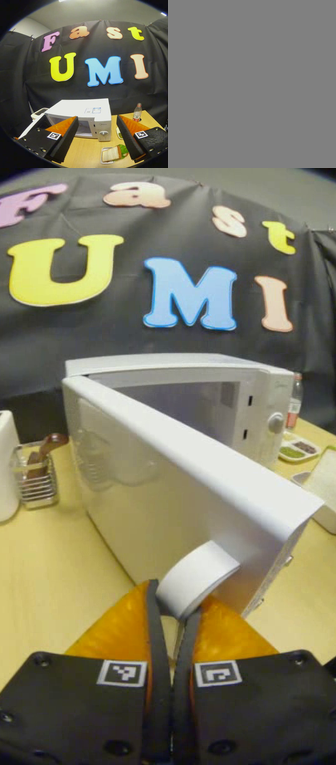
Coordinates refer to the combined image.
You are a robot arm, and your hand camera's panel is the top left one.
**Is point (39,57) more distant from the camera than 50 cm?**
yes

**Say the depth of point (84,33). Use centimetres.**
about 63.4 cm

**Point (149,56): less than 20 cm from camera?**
no

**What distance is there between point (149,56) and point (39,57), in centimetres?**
about 125.9 cm

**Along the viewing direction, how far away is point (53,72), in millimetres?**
about 720 mm

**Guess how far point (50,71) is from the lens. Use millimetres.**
about 723 mm

